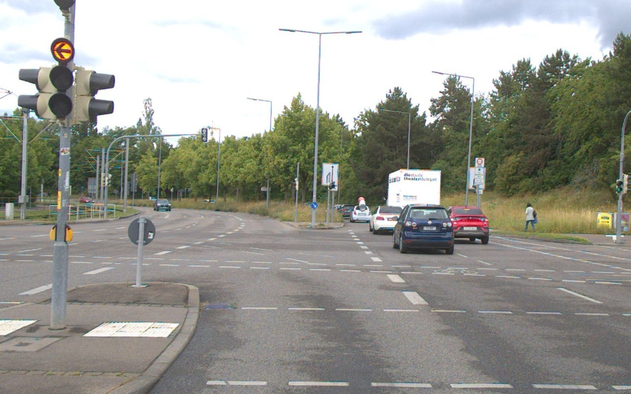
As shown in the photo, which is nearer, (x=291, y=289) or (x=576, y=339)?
(x=576, y=339)

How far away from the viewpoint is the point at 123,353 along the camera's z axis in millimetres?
6926

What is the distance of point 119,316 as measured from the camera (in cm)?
903

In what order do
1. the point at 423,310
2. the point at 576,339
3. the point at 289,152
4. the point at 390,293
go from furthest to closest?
1. the point at 289,152
2. the point at 390,293
3. the point at 423,310
4. the point at 576,339

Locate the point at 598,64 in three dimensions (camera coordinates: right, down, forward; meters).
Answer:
(26.58, -11.90, 65.51)

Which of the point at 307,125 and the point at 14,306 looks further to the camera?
the point at 307,125

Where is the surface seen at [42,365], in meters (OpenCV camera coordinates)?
(-2.43, 1.44, 6.46)

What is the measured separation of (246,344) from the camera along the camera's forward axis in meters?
7.60

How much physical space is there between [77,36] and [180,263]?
965cm

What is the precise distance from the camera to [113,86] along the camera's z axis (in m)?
8.25

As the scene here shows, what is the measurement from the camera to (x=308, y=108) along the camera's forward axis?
2548 inches

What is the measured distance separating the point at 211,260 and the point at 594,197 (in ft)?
150

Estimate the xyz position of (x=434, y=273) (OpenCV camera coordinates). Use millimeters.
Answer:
(2631, 1615, 15525)

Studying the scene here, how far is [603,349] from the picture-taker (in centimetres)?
745

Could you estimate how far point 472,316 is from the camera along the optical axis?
31.6 feet

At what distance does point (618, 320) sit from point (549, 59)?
214ft

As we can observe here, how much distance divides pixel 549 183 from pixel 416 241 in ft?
162

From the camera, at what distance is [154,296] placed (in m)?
10.5

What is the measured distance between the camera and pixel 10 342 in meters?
7.43

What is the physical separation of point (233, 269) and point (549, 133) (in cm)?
5943

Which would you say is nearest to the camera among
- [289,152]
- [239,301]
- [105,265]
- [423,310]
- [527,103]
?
[423,310]

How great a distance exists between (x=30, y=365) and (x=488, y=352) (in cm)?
437

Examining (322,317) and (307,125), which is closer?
(322,317)
